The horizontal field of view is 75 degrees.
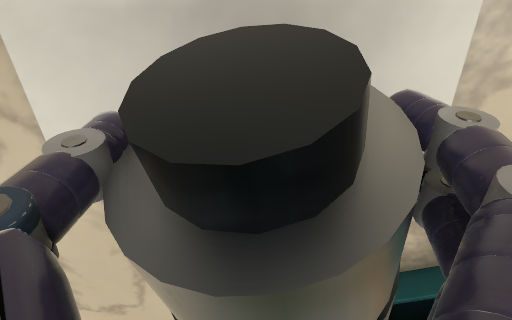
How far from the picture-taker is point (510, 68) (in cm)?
19.9

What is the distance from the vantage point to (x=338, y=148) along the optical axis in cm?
7.7

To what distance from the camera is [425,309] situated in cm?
31.5

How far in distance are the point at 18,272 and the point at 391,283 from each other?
0.339 ft

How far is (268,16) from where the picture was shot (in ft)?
0.602

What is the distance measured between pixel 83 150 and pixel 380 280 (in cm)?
9.3

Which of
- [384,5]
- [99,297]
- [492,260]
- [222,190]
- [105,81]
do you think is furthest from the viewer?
[99,297]

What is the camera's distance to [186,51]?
10.9 cm

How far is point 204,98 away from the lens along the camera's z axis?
0.087 m

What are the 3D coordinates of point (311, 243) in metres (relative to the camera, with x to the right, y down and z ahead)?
(0.013, 0.020, 0.080)

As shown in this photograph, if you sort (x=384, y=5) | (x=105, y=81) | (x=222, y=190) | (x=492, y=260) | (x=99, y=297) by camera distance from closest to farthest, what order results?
(x=492, y=260) → (x=222, y=190) → (x=384, y=5) → (x=105, y=81) → (x=99, y=297)

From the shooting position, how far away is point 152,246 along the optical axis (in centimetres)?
8.7

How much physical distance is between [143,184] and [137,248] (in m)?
0.023

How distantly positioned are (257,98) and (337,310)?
0.191ft

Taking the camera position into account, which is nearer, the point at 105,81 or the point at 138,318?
the point at 105,81

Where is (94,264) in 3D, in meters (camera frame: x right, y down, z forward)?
(-0.149, 0.096, 0.309)

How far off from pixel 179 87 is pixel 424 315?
0.337 m

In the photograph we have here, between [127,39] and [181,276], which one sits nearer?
[181,276]

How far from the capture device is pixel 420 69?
7.72 inches

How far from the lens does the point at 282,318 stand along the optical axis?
82 millimetres

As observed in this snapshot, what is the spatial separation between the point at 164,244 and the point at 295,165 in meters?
0.041

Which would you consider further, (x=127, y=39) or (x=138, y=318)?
(x=138, y=318)

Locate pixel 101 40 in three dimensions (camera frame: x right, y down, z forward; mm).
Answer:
(-89, -69, 194)
